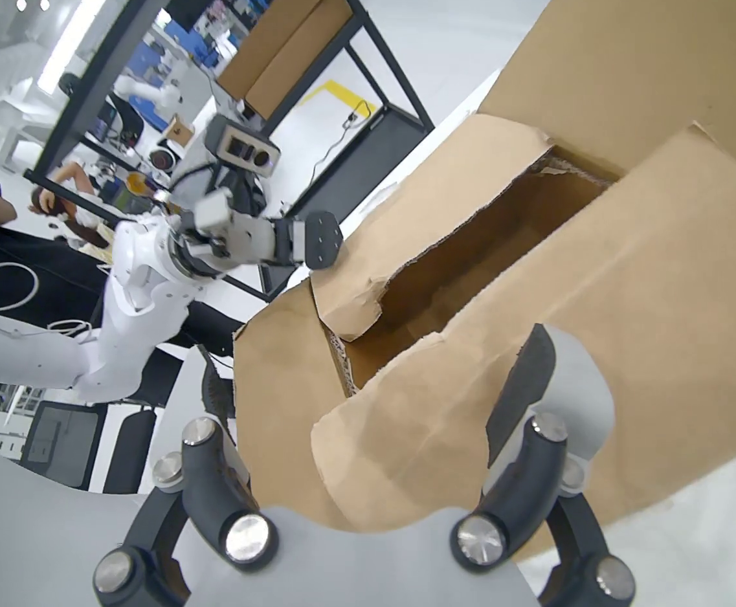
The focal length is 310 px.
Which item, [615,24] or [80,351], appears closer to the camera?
[615,24]

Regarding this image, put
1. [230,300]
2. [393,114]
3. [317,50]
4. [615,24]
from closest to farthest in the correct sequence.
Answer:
[615,24], [317,50], [393,114], [230,300]

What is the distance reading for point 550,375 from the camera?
0.075m

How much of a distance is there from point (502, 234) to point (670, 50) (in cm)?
23.8

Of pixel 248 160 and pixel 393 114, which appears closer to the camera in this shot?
pixel 248 160

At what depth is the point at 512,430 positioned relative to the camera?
77 millimetres

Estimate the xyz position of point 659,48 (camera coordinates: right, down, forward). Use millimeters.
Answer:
(181, -160, 174)

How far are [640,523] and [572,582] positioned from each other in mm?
265

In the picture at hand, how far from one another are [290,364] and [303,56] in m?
0.756

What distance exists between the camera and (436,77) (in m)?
1.651

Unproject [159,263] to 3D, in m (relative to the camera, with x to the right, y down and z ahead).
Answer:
(-0.228, -0.041, 0.345)

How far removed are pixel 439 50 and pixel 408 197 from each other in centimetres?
200.9

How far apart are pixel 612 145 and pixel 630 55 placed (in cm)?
6.7

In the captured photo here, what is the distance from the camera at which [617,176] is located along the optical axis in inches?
7.24

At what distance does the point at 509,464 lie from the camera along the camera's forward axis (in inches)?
2.60

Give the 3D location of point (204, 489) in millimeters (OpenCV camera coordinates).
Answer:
(-34, 39, 64)

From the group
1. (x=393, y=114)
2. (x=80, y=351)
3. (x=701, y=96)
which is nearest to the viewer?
(x=701, y=96)

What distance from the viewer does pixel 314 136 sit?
222.5cm

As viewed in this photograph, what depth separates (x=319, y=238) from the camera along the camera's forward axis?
307mm

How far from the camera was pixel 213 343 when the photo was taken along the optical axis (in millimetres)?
932

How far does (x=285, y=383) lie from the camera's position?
0.295 m

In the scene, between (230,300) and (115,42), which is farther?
(230,300)

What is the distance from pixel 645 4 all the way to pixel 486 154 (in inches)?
5.52
